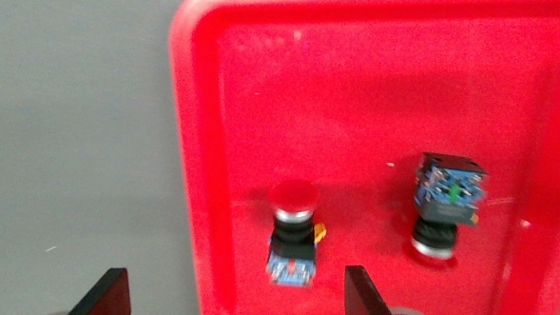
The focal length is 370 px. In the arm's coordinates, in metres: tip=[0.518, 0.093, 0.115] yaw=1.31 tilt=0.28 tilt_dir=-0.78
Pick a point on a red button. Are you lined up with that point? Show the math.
Red button: at (293, 195)
Spot straight below the gripper: (270, 180)
Gap right in the image ≈ 0.018 m
Gap up in the image ≈ -0.007 m
Image right, in the arm's axes = (cos(yaw), sin(yaw)) = (cos(1.31), sin(1.31)) = (0.258, 0.966)
Image up, in the arm's axes = (-sin(yaw), cos(yaw)) = (-0.966, 0.258)
Move = gap right × image right + gap up × image up = 0.018 × (0.258, 0.966) + (-0.007) × (-0.966, 0.258) = (0.011, 0.016) m
Target = tip + move = (0.518, 0.093) + (0.011, 0.016) = (0.529, 0.109) m
Length of the move = √(0.011² + 0.016²) = 0.019 m
Lined up (within 0.02 m)? 0.019 < 0.02, so yes
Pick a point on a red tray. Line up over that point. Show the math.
Red tray: at (322, 81)
Spot straight below the gripper: (270, 180)
Gap right in the image ≈ 0.037 m
Gap up in the image ≈ 0.075 m
Image right, in the arm's axes = (cos(yaw), sin(yaw)) = (cos(1.31), sin(1.31)) = (0.258, 0.966)
Image up, in the arm's axes = (-sin(yaw), cos(yaw)) = (-0.966, 0.258)
Move = gap right × image right + gap up × image up = 0.037 × (0.258, 0.966) + 0.075 × (-0.966, 0.258) = (-0.063, 0.055) m
Target = tip + move = (0.518, 0.093) + (-0.063, 0.055) = (0.455, 0.148) m
Length of the move = √((-0.063)² + 0.055²) = 0.084 m
Already lined up (within 0.02 m)? 0.084 ≥ 0.02, so no
